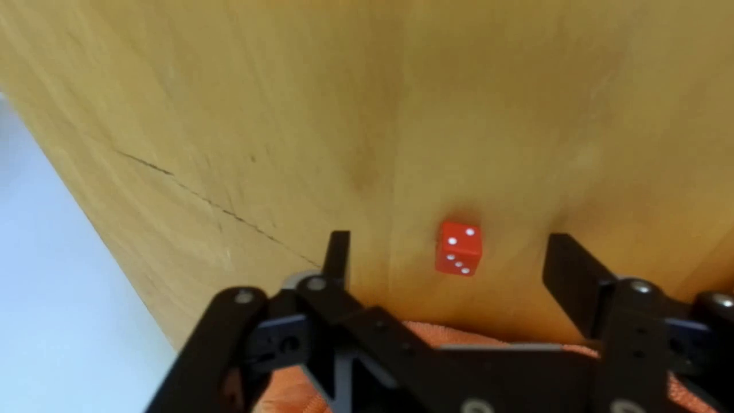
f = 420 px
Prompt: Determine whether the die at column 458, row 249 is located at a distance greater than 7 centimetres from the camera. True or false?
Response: true

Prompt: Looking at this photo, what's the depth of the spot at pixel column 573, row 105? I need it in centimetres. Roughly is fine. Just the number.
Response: 13

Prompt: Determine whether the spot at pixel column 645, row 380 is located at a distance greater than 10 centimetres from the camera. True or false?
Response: false

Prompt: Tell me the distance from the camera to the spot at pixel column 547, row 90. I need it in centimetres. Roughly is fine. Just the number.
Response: 13

